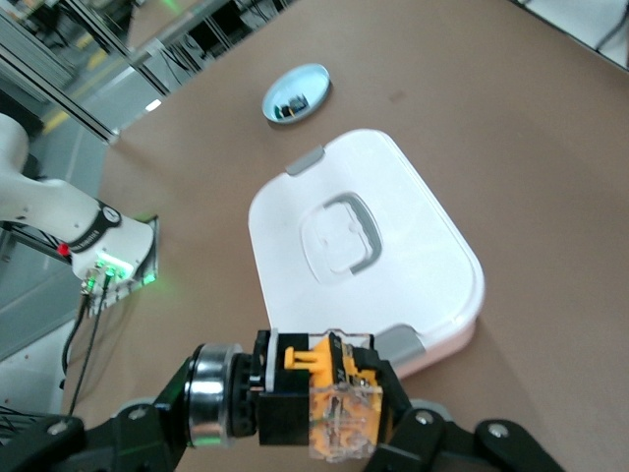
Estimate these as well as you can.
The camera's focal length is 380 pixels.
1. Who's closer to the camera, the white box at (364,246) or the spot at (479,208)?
Pretty sure it's the white box at (364,246).
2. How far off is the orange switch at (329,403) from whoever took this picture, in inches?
Roughly 5 in.
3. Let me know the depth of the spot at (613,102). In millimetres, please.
Depth: 556 mm.
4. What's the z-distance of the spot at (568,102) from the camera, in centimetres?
Depth: 59 cm.
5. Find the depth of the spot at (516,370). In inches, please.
Its depth is about 17 in.
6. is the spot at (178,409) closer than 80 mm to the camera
no
